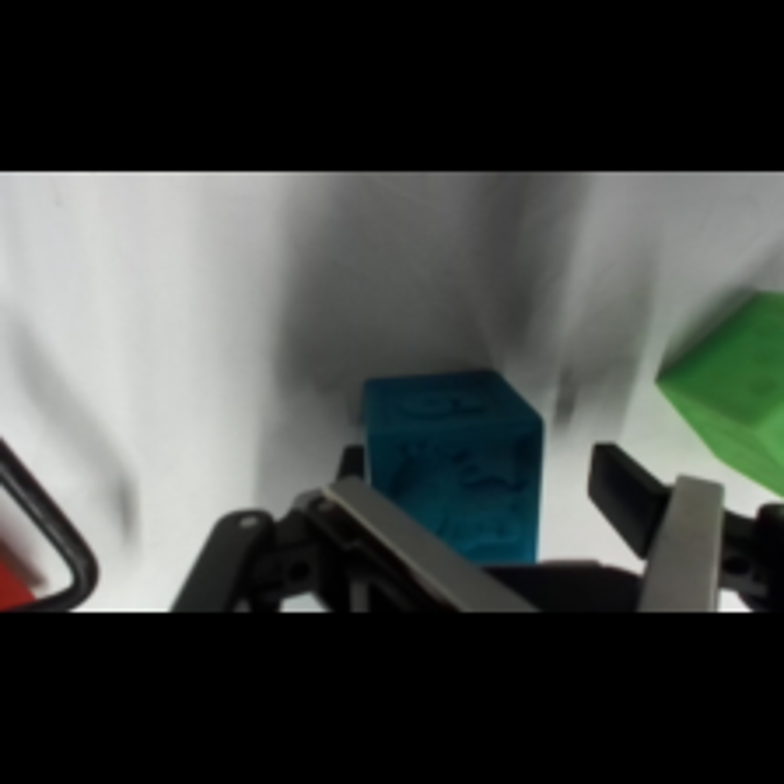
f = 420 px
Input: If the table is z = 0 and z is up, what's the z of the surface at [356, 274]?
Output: About 0.0 cm
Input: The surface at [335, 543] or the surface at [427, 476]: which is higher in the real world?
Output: The surface at [335, 543]
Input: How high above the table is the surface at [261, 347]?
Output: About 0.0 cm
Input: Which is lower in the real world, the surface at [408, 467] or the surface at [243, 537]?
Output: The surface at [408, 467]
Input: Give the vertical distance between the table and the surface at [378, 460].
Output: About 4.8 cm
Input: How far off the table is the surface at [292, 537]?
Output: About 7.8 cm
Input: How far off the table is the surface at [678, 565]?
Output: About 10.3 cm
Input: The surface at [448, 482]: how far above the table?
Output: About 5.0 cm
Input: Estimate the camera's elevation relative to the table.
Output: About 16.6 cm
